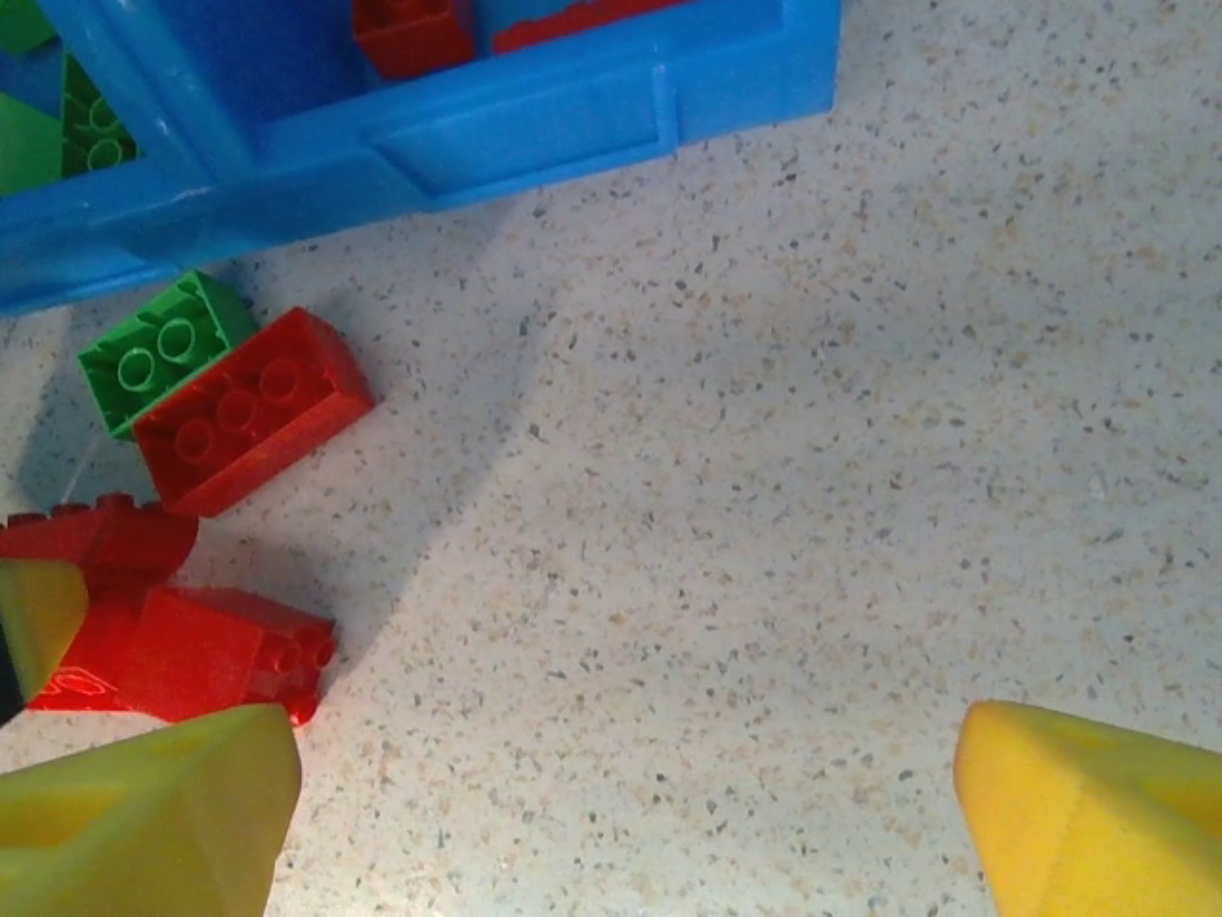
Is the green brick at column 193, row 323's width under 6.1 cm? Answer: Yep.
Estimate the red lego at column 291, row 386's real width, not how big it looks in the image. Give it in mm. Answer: 36 mm.
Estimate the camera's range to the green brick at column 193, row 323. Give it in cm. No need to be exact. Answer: 22 cm.
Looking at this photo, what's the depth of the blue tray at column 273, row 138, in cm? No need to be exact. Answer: 18 cm.
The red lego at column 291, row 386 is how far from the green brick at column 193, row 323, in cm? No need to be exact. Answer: 4 cm.
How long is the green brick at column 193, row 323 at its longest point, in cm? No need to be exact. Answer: 5 cm.
